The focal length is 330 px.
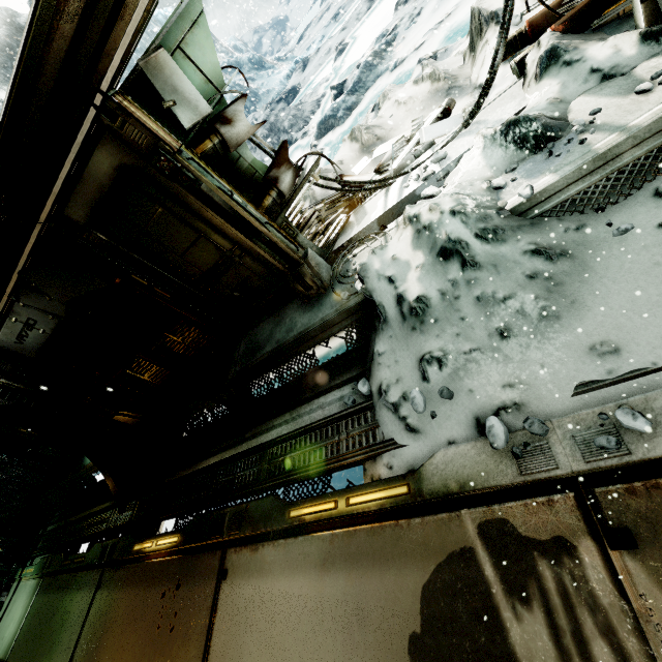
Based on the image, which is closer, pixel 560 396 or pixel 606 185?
pixel 560 396

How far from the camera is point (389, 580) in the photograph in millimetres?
2389

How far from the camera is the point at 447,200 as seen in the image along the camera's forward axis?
2.92 metres

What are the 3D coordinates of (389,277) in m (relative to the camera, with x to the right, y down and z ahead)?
(0.57, -0.52, 3.21)

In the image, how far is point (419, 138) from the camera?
167 inches

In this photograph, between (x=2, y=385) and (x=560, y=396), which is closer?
(x=560, y=396)

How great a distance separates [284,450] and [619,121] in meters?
4.21

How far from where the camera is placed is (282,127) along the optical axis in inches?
595

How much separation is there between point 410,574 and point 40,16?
4566 mm

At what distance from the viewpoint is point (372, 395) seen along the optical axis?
3.29m

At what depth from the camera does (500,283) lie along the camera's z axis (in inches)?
103

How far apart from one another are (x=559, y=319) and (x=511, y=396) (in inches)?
25.6

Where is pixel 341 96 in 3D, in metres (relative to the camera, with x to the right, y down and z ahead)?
(0.37, -8.02, 11.34)

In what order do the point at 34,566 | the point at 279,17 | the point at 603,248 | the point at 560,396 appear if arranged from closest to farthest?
1. the point at 560,396
2. the point at 603,248
3. the point at 34,566
4. the point at 279,17

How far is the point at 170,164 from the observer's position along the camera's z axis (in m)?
3.15

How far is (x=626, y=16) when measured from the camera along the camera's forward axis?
2.87 m

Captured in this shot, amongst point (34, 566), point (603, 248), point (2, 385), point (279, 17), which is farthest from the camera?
point (279, 17)

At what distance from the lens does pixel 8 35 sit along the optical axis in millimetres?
37000

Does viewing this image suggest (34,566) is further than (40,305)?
Yes

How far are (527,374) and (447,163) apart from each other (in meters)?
2.51

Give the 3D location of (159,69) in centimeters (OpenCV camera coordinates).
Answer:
(-160, -243, 309)

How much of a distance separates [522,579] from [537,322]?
5.36ft

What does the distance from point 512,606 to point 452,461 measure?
32.9 inches
